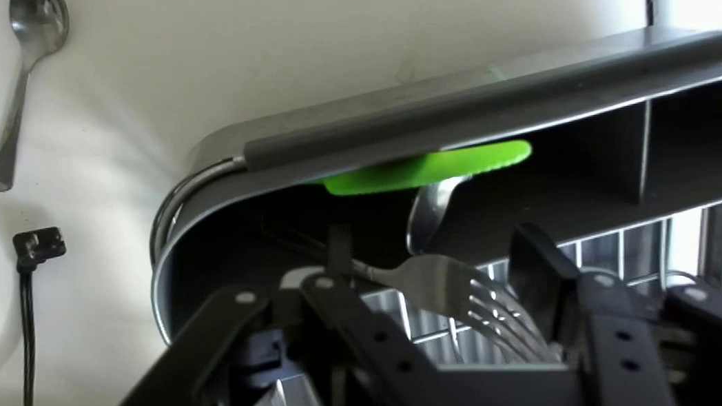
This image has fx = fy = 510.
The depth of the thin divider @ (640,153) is 206 mm.
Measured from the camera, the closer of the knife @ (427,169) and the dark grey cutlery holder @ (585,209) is the knife.
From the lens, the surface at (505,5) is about 321 mm away.
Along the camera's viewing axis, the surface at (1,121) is 289 mm out.
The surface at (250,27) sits 297 mm from the camera.
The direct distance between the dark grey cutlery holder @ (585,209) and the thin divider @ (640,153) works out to 30 mm.
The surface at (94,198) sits 316 mm from the camera.
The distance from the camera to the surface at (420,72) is 327 mm.
